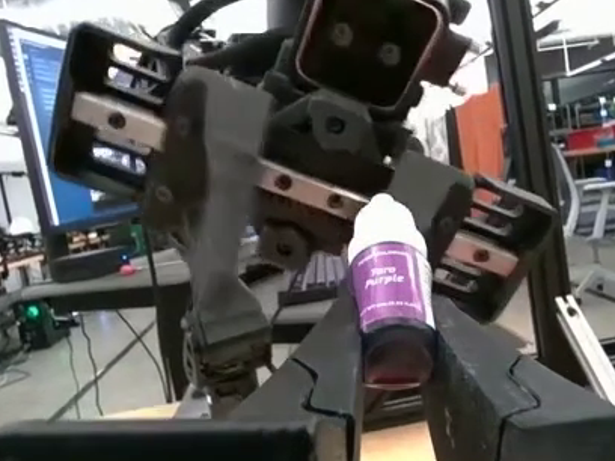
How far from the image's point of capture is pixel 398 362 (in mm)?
92

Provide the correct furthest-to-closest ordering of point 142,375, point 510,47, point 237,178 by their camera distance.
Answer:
1. point 142,375
2. point 510,47
3. point 237,178

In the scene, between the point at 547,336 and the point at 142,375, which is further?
the point at 142,375

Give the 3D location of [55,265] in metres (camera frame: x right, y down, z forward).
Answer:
(-0.526, 0.074, 1.051)

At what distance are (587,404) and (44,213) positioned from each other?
111.7 cm

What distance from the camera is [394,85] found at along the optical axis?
0.183 m

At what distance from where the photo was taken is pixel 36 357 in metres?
3.977

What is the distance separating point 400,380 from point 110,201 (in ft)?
3.781

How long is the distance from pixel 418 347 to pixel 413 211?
0.085m

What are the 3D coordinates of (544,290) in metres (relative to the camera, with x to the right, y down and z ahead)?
(0.254, 0.064, 0.506)

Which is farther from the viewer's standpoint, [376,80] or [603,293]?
[603,293]

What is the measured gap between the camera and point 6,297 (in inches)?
159.48

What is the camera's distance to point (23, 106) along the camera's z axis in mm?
979

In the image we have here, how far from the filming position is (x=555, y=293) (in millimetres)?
503

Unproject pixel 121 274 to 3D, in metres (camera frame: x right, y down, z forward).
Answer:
(-0.383, 0.092, 1.034)

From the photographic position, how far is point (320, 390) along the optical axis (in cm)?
6.5

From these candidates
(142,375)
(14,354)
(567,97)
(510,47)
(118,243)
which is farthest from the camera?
(567,97)

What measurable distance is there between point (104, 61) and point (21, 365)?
434.2 centimetres

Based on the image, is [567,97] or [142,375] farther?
[567,97]

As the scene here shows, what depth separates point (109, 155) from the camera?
0.616 ft

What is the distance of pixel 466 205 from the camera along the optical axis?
171 millimetres

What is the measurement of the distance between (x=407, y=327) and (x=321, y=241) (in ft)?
0.373

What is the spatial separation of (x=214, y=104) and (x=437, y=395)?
11.5cm
